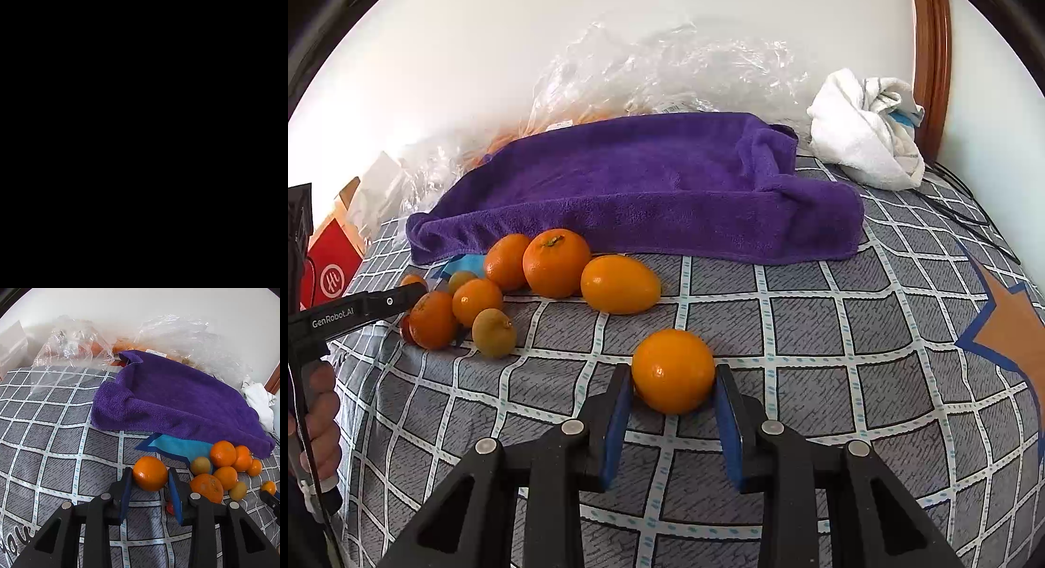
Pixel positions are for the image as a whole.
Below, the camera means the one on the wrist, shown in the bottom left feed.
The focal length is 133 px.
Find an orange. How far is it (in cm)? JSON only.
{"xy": [150, 473], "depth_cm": 10.4}
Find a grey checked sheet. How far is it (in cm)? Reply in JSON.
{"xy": [44, 451], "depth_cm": 10.7}
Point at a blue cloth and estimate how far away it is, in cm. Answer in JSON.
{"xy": [178, 446], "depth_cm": 16.8}
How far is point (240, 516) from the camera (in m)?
0.051
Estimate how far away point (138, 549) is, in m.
0.081
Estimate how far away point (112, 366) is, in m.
0.255
